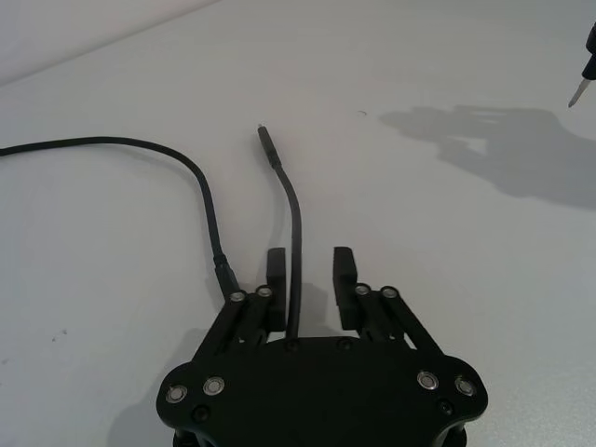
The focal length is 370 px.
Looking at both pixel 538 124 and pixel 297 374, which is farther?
pixel 538 124

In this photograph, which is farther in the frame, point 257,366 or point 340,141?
point 340,141

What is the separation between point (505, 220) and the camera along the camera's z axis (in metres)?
0.220

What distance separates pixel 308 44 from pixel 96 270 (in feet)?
1.016

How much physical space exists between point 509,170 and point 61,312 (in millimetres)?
281

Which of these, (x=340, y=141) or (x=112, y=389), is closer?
(x=112, y=389)

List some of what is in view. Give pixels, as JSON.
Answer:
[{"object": "cable", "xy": [290, 186]}]

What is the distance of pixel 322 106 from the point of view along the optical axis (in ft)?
0.996

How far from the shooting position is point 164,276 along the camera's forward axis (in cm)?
19.4

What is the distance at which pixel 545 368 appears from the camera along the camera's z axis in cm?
16.3

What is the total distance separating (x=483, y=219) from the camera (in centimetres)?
22.1

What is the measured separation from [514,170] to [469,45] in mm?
200

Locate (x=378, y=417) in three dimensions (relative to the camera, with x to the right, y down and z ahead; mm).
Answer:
(20, 47, 88)

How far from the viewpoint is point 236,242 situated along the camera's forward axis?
210 millimetres

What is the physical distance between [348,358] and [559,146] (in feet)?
0.844

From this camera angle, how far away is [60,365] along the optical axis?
160mm

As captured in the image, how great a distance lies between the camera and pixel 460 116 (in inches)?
11.50

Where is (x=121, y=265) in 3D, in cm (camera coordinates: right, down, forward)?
(-9.4, 2.2, 19.6)
